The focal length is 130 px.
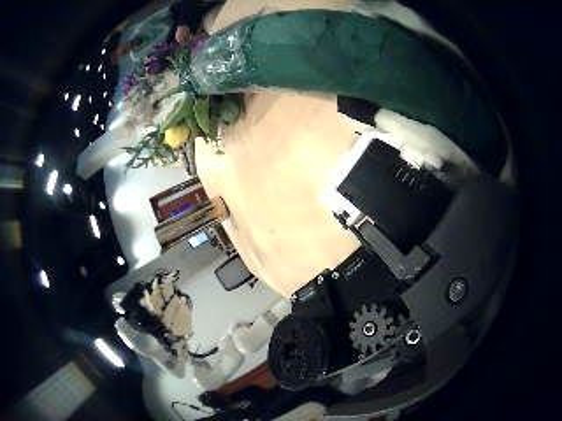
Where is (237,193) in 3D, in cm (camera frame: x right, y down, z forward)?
(-11.1, -3.8, 36.7)

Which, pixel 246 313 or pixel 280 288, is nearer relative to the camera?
pixel 280 288

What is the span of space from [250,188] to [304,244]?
16.5cm

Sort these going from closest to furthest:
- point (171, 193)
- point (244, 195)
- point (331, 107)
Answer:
point (331, 107), point (244, 195), point (171, 193)

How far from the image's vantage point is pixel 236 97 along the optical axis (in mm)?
172

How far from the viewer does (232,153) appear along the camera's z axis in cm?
28.2

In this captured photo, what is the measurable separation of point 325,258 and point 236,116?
0.274 meters

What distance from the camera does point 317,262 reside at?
8.64 inches

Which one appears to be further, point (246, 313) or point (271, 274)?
point (246, 313)

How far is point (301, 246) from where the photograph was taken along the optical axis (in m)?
0.236

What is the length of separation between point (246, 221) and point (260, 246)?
0.300 feet

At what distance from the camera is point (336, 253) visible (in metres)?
0.172

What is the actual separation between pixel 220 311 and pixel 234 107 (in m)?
2.516

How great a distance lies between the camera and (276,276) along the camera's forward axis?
0.446 meters

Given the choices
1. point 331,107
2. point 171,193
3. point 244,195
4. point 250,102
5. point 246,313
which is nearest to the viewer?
point 331,107

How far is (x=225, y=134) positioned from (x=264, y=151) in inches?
5.74

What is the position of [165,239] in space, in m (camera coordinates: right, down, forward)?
(-0.385, 0.112, 0.367)

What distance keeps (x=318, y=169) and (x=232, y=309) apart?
7.981 feet

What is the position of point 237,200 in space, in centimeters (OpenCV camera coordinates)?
(-11.9, -1.9, 39.4)

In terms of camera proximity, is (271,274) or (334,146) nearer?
(334,146)

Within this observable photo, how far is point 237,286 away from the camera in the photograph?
5.942 ft

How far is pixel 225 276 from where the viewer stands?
6.118 feet

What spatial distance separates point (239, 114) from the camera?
0.198m
